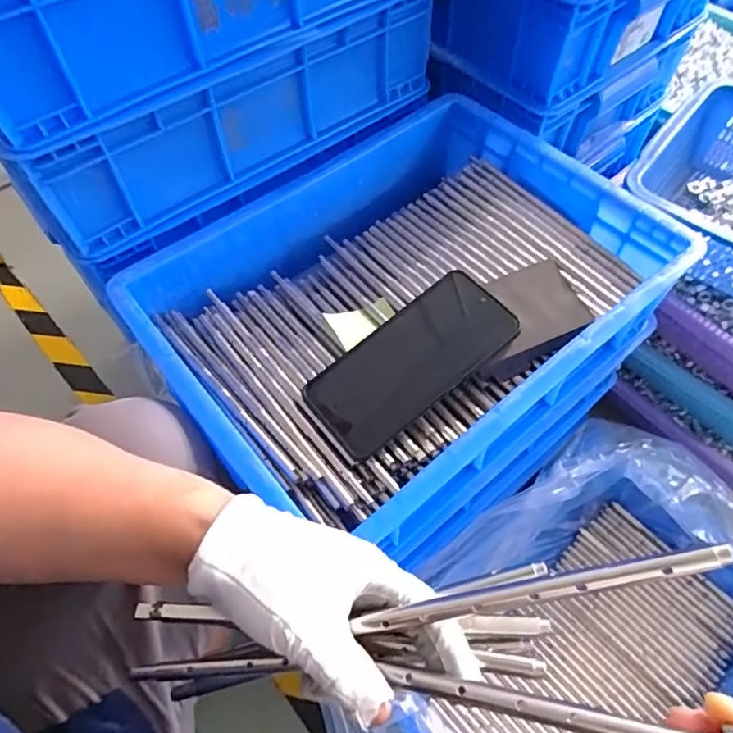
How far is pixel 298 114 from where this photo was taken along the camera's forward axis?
50.0 centimetres

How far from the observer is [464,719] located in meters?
0.609

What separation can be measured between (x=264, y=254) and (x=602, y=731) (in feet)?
1.441

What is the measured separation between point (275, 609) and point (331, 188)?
39.9 cm

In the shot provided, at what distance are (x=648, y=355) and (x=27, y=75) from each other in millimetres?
689

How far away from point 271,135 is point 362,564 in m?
0.402

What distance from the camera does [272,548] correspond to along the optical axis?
0.838 feet

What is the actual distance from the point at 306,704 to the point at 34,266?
4.071 ft

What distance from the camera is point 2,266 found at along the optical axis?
3.368ft

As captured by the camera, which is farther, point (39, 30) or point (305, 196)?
point (305, 196)

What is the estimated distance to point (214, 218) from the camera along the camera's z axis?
1.584ft

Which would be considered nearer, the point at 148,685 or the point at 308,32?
the point at 148,685

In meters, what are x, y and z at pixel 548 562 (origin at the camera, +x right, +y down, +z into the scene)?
(0.237, 0.255, 0.700)

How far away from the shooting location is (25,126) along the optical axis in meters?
0.357

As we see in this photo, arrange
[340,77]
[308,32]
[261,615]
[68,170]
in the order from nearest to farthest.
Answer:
[261,615]
[68,170]
[308,32]
[340,77]

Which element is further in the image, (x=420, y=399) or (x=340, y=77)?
(x=340, y=77)

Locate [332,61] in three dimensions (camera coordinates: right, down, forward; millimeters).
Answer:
(-30, -273, 479)

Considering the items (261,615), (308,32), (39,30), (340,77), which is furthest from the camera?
(340,77)

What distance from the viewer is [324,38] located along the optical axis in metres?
0.455

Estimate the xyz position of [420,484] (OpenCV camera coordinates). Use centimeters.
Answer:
(3.4, 7.4, 33.9)

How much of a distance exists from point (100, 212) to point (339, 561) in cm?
34.7

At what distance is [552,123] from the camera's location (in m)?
0.559

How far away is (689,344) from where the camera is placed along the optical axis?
62.3 centimetres
